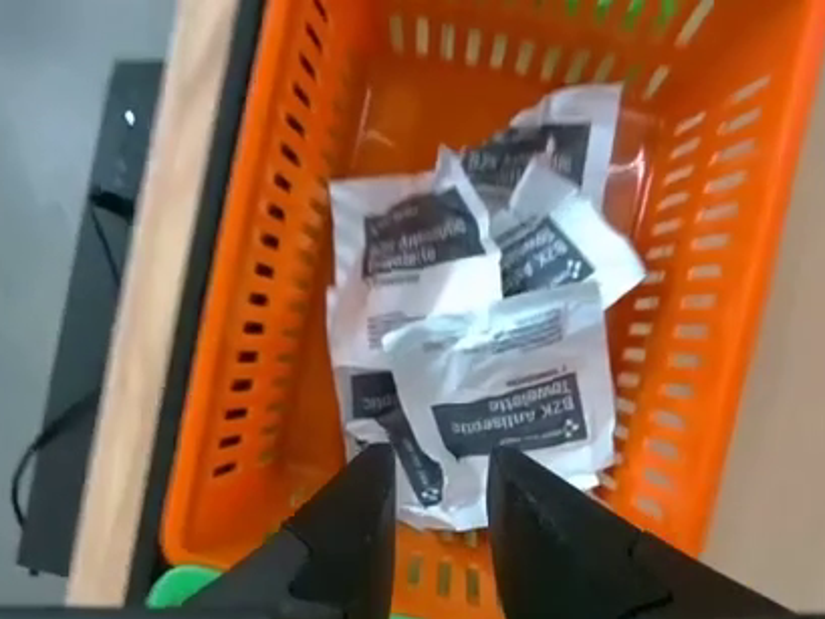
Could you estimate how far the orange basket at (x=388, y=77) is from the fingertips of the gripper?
About 12.5 cm straight-line.
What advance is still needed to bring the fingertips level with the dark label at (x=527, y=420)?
About 5.4 cm along the axis.
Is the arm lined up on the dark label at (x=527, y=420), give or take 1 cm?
Nope
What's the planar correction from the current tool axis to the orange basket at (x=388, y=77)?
The gripper should go 1.3 cm left and 7.0 cm up.
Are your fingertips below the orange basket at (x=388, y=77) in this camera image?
Yep.
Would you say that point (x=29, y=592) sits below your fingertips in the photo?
Yep.
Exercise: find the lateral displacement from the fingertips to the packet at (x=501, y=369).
Around 1.6 cm right.
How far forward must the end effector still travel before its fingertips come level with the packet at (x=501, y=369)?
I'd say 5.6 cm.
